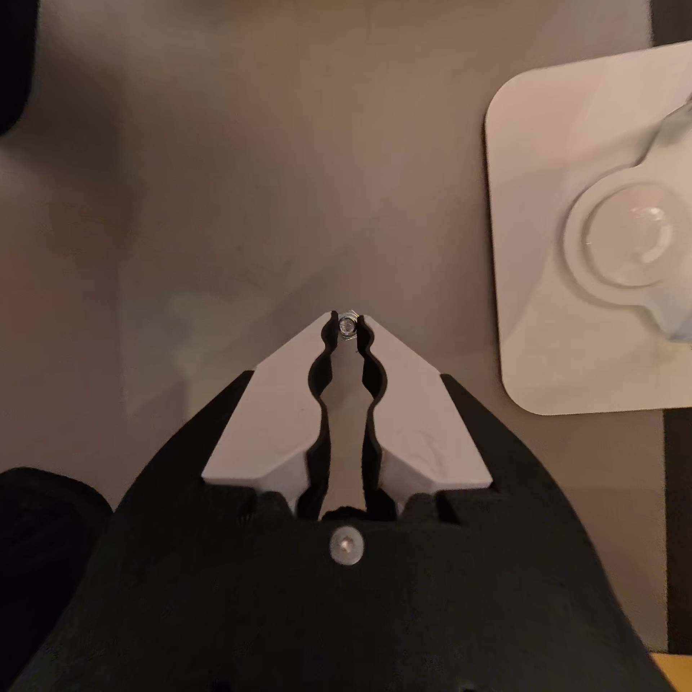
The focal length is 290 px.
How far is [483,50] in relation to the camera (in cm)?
19.3

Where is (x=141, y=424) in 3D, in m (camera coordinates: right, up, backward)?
(-0.168, -0.064, -0.238)

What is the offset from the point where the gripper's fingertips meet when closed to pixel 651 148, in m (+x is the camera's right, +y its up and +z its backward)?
(0.190, 0.108, -0.028)

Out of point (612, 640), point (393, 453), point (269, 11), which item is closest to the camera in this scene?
point (612, 640)

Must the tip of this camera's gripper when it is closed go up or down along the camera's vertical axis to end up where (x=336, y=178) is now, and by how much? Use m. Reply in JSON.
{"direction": "up", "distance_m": 0.106}

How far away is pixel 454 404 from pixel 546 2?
0.914 ft

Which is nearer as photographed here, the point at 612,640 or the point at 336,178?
the point at 612,640

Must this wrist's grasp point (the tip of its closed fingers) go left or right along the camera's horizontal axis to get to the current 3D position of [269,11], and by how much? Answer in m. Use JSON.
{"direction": "left", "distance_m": 0.054}

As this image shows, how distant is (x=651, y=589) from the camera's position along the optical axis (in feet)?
0.680

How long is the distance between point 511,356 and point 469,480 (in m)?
0.165

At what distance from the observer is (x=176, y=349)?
23.1 cm

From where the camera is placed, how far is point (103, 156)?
8.84 inches

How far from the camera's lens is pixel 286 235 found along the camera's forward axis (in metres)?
0.216

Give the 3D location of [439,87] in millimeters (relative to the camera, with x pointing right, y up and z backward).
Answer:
(64, 176, -198)

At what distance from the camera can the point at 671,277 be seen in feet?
0.604

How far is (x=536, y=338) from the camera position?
0.199 meters

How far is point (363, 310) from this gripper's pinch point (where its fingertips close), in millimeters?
64

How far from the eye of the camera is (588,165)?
0.619 ft

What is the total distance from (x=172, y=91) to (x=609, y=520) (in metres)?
0.446

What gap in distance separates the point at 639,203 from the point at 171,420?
361 mm

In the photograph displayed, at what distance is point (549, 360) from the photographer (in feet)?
0.655

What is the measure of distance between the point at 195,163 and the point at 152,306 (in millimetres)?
114

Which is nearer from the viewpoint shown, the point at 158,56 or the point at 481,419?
the point at 481,419

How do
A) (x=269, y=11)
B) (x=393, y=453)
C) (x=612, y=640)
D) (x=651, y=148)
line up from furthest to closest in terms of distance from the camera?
(x=269, y=11), (x=651, y=148), (x=393, y=453), (x=612, y=640)

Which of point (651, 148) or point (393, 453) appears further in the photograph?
point (651, 148)

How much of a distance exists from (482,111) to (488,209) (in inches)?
2.54

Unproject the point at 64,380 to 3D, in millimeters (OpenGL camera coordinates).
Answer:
(-234, -29, -242)
